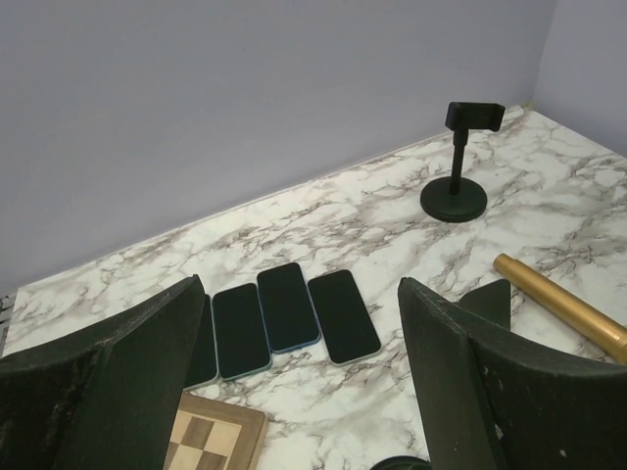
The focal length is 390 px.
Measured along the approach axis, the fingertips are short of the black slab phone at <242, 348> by 140 millimeters.
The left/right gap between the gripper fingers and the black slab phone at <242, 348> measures 93 millimeters left.
